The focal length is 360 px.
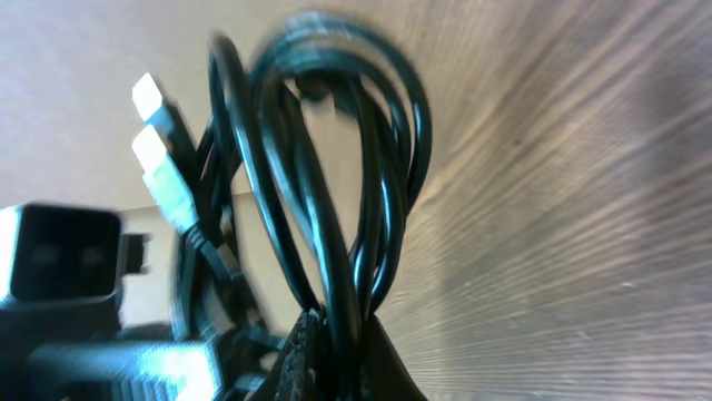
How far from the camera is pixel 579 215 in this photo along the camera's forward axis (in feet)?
0.552

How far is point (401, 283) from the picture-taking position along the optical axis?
0.410 meters

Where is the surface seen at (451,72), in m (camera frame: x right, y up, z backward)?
(0.066, 0.084, -0.241)

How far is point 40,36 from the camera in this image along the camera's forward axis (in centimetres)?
47.4

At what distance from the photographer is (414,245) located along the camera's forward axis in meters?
0.354

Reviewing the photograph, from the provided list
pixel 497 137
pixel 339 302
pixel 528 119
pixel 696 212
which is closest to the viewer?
pixel 339 302

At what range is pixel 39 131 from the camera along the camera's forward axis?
23.76 inches

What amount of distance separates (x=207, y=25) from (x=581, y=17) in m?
0.516

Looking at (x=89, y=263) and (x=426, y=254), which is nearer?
(x=89, y=263)

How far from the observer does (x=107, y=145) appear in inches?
26.57

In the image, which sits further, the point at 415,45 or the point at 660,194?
the point at 415,45

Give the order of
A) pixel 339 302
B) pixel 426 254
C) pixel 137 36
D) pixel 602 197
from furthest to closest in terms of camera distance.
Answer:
pixel 137 36 → pixel 426 254 → pixel 602 197 → pixel 339 302

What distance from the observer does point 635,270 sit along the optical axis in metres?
0.147

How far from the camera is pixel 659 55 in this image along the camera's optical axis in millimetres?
124

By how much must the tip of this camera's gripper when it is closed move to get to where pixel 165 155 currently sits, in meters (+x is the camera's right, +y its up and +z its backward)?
(-0.067, 0.050, -0.033)

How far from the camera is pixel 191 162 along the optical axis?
0.131 metres

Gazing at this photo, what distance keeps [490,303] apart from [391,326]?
0.825ft

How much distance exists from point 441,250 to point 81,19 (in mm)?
539

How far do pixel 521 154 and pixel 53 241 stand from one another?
9.01 inches

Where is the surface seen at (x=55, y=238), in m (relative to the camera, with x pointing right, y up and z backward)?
(-0.129, -0.018, -0.155)

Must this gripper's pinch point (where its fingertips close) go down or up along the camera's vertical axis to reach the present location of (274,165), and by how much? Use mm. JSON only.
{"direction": "up", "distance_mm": 43}

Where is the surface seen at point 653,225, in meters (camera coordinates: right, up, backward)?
(0.116, -0.010, -0.137)

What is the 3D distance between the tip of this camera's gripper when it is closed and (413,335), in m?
0.342

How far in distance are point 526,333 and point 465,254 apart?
67 mm

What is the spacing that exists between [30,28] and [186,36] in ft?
0.602

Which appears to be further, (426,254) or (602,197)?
(426,254)

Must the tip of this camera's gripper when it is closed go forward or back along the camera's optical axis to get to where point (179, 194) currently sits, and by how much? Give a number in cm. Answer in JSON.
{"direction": "forward", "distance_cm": 3.3}
